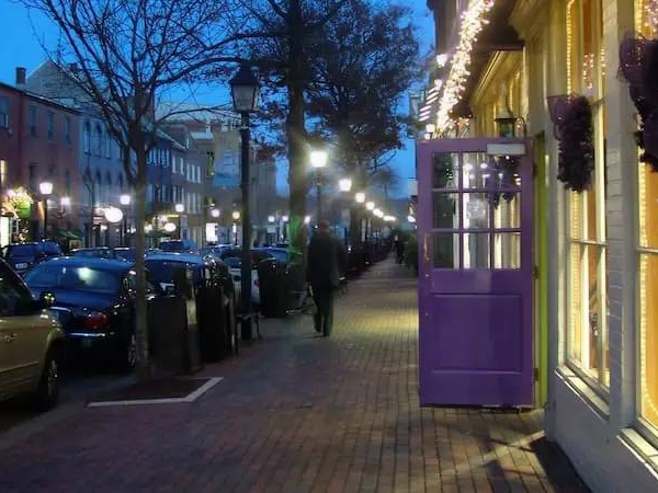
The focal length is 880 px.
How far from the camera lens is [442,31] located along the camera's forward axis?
2791cm

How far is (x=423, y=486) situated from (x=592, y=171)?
2299 mm

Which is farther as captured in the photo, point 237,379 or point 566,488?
point 237,379

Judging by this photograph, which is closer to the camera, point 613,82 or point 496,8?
point 613,82

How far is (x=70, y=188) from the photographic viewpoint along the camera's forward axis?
174 ft

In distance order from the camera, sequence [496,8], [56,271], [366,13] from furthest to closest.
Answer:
[366,13] → [56,271] → [496,8]

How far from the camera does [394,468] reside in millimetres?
6135

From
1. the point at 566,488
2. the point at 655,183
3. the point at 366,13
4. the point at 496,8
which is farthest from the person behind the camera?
the point at 366,13

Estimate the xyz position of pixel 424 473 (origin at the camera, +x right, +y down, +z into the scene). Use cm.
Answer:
(65, 154, 598)

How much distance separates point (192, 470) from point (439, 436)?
205 centimetres

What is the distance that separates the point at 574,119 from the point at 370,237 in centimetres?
6213

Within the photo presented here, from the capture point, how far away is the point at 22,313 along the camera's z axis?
8.46m

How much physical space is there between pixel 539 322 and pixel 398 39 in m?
22.1

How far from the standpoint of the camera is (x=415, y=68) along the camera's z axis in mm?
29655

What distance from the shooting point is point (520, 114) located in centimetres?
860

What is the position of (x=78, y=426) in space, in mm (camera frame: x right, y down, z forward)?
(-2201, 1584, 7755)

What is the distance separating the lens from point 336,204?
61.2 metres

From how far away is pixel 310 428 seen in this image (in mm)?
7468

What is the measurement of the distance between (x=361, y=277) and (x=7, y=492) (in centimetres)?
3074

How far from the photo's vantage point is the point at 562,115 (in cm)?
583

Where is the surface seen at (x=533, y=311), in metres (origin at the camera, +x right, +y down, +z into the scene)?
(1.75, 0.56, 7.58)

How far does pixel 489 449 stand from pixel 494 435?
465 mm

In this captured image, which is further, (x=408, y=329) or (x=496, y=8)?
(x=408, y=329)
